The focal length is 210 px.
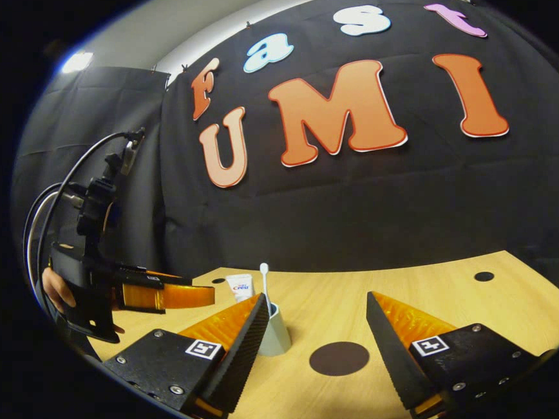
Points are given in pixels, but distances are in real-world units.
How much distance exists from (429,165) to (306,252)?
1.596 ft

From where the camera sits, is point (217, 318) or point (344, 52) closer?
point (217, 318)

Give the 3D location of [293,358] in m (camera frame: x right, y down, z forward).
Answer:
(0.011, 0.307, 0.281)

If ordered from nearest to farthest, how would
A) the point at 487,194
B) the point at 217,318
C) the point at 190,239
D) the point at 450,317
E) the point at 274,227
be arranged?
the point at 217,318
the point at 450,317
the point at 487,194
the point at 274,227
the point at 190,239

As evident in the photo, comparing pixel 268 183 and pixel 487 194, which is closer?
pixel 487 194

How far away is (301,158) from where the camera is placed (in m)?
0.606

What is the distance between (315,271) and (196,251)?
674 mm

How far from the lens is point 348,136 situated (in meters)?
0.507

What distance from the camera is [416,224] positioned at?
1.492 feet

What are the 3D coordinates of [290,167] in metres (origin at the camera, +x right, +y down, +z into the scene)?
(0.033, -0.149, 0.635)

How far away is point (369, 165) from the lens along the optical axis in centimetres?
49.6

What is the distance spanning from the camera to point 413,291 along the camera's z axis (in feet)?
1.229

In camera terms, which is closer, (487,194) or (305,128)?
(487,194)

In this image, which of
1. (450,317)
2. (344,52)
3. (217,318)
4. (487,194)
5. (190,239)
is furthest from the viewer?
(190,239)

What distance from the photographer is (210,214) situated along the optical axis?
0.928 metres

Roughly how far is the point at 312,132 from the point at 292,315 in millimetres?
568

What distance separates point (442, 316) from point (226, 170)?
86.0cm

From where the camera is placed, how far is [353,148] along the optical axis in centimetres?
50.7

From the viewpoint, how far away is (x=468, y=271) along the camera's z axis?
0.328 metres

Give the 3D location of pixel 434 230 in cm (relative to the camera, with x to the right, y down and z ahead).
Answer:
(40.1, 6.4, 42.7)

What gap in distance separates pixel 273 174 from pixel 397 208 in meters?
0.407

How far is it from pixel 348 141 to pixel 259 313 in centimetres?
52.6

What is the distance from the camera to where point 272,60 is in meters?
0.584
